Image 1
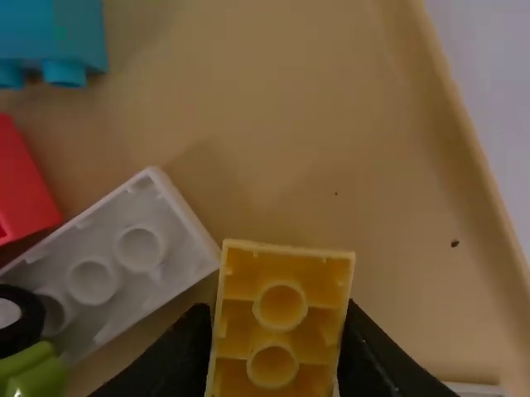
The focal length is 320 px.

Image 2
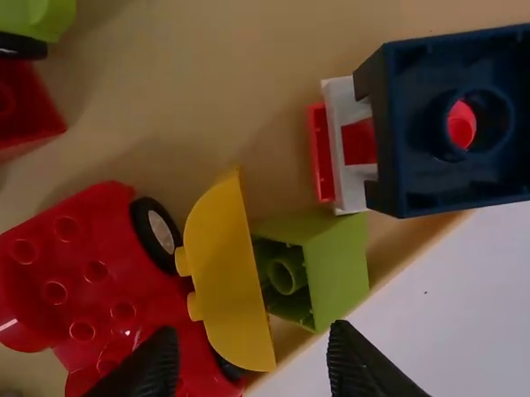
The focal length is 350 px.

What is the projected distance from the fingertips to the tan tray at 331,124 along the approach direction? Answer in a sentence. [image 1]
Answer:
It's 2.6 cm.
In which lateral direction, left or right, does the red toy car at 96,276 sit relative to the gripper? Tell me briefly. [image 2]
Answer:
Left!
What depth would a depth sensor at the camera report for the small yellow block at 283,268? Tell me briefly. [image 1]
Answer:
Maybe 8.1 cm.
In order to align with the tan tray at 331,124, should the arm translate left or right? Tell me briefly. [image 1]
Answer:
Should be right.
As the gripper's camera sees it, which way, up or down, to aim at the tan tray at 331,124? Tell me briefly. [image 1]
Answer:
Up, toward the tan tray at 331,124.
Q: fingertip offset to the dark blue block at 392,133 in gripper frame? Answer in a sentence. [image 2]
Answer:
Move the gripper 2.6 cm to the right, 5.8 cm up and 0.4 cm back.
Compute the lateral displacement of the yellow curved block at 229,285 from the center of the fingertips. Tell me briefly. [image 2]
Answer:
Around 0.8 cm to the left.
